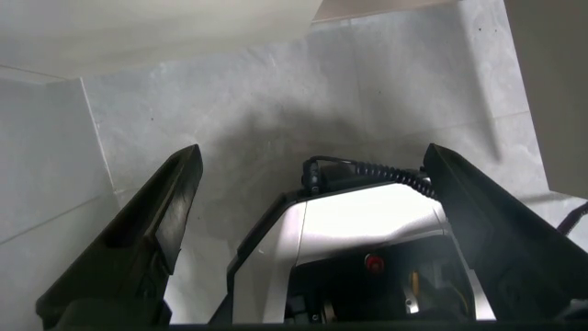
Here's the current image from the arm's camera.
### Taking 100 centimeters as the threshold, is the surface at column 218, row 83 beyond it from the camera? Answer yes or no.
no

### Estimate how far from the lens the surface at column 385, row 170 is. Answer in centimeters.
45.2 centimeters

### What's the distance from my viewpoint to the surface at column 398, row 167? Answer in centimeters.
66.8 centimeters

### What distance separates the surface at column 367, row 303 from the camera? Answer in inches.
18.3 inches

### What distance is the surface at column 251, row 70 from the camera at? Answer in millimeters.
590 millimeters

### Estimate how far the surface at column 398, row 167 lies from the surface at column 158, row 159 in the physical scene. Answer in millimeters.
516 millimeters

